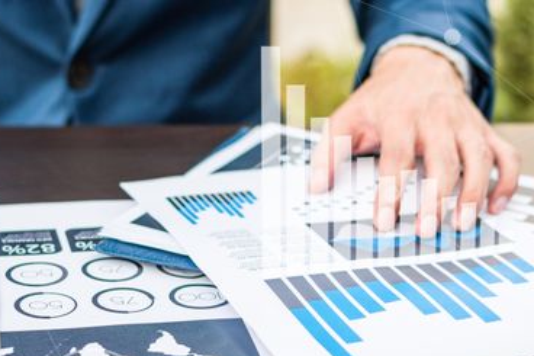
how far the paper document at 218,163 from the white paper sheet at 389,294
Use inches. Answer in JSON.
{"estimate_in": 11.4}
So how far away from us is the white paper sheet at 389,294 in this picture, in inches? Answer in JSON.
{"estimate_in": 32.3}
